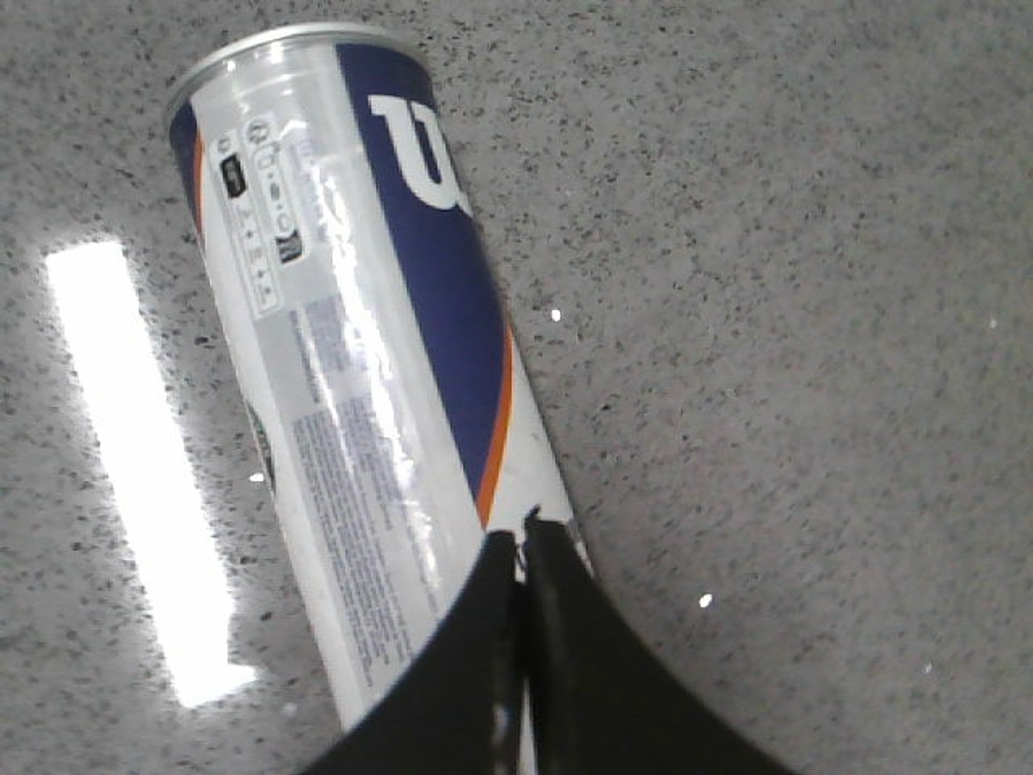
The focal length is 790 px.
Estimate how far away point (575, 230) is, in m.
0.260
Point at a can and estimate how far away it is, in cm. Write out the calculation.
Location: (399, 435)
Opposite edges: (245, 399), (505, 317)
Span in the image = sqrt((505 - 245)^2 + (399 - 317)^2) = 273 px
Physical span: about 6.2 cm
Depth = focal length * physical span / span in the image = 790 * 6.2 / 273 = 17.9 cm
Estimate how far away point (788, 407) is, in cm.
26.4
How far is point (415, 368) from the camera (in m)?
0.168
